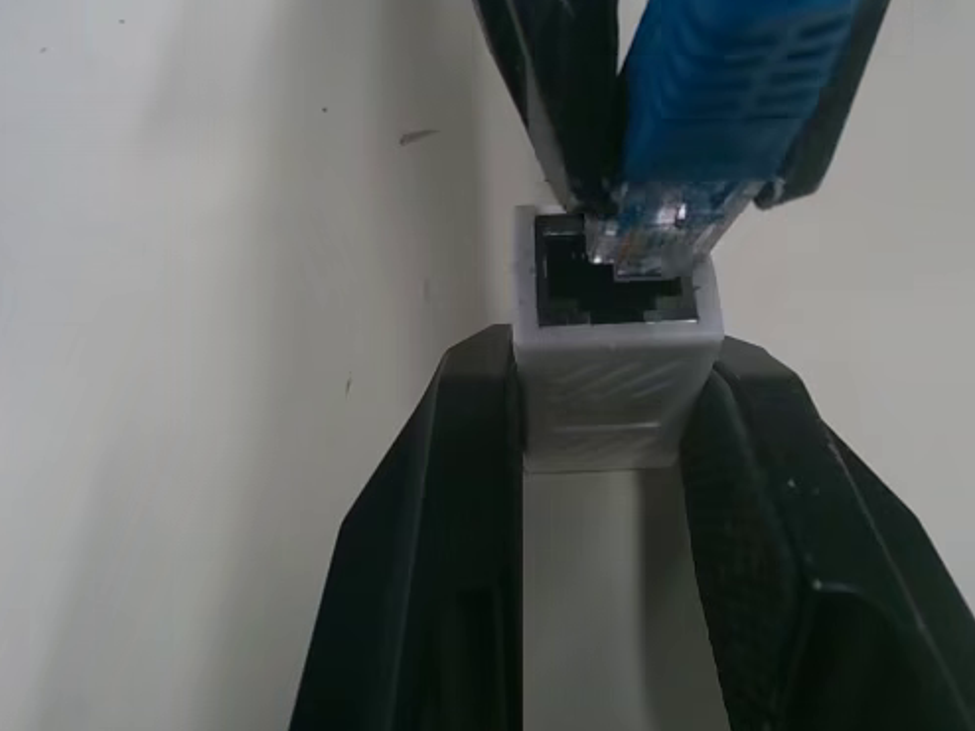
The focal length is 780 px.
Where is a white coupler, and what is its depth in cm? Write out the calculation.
Position in the image: (614, 334)
Edges: (514, 340), (721, 340)
Apparent size = 721 - 514 = 207 px
Real size ≈ 2.0 cm
Distance = focal length * real size / apparent size = 780 * 2.0 / 207 = 7.5 cm
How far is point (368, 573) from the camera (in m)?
0.062
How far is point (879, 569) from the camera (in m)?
0.060
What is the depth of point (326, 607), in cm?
6.0
